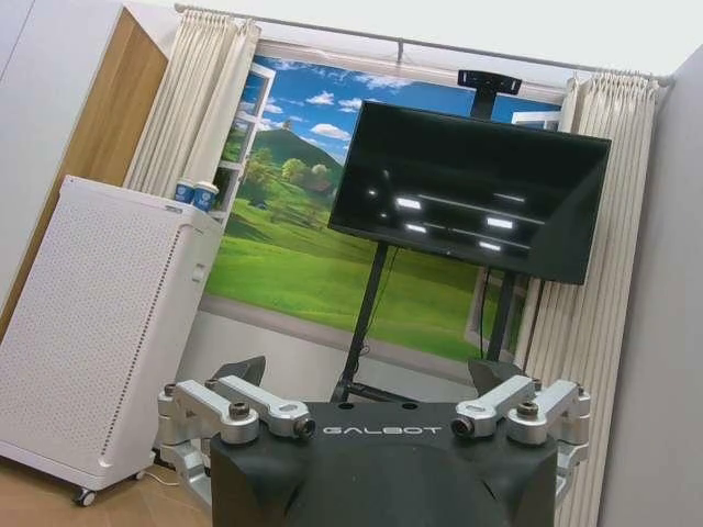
**Question:** Estimate how far from the lens the point at 26,184 is. Use feet. Use a full sentence.
**Answer:** The point at 26,184 is at a depth of 5.3 ft.

**Question:** Estimate how far from the lens the point at 486,124 is. Use feet. Use a full sentence.
**Answer:** The point at 486,124 is at a depth of 5.5 ft.

**Question:** Estimate how far from the lens the point at 665,135 is. Use feet. Use a full sentence.
**Answer:** The point at 665,135 is at a depth of 5.7 ft.

**Question:** Estimate how far from the lens the point at 508,132 is. Use feet. Use a full sentence.
**Answer:** The point at 508,132 is at a depth of 5.5 ft.

**Question:** Estimate how far from the lens the point at 197,164 is. Use feet. Use a full sentence.
**Answer:** The point at 197,164 is at a depth of 6.4 ft.

**Question:** Estimate how far from the lens the point at 186,154 is. Use feet. Use a full sentence.
**Answer:** The point at 186,154 is at a depth of 6.5 ft.

**Question:** Guess how far the point at 182,79 is from the lens. Use feet. Use a full sentence.
**Answer:** The camera's distance to the point at 182,79 comes out to 6.7 ft.

**Question:** Work out how far the point at 197,164 is from the point at 665,135. Use feet. Use a full sentence.
**Answer:** distance from the point at 197,164 to the point at 665,135 is roughly 6.6 ft

